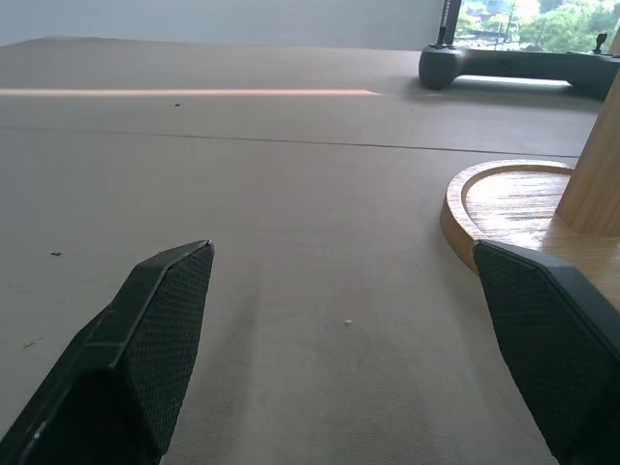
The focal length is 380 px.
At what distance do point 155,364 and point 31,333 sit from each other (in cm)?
8.7

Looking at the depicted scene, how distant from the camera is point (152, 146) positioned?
25.2 cm

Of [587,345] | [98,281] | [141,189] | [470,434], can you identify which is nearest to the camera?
[587,345]

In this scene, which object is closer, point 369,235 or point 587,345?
point 587,345

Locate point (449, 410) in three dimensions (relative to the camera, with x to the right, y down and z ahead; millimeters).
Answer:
(39, 50, 106)

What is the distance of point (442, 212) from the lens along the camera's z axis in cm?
18.8

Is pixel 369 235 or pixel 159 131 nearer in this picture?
pixel 369 235

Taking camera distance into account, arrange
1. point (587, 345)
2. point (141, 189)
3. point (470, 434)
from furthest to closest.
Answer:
point (141, 189)
point (470, 434)
point (587, 345)

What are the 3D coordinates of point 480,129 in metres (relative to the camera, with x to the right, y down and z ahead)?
(0.135, -0.083, 0.300)

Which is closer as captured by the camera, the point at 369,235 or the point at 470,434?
the point at 470,434

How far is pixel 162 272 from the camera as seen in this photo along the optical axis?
0.07 meters

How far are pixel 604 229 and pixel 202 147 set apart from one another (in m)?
0.23

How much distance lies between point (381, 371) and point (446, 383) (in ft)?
0.06

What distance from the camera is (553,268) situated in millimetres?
73

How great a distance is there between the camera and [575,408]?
6.2 cm

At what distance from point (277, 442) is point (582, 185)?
6.47 inches

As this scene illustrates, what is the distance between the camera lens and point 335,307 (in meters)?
0.14

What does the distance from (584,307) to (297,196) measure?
15.5cm

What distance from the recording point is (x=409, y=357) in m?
0.12

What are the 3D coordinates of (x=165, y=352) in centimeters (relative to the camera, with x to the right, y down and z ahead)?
(-2.7, 2.2, 7.0)

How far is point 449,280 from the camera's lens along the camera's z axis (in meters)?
0.15

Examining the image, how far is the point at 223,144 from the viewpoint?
0.26 m

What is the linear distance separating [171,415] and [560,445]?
0.07m
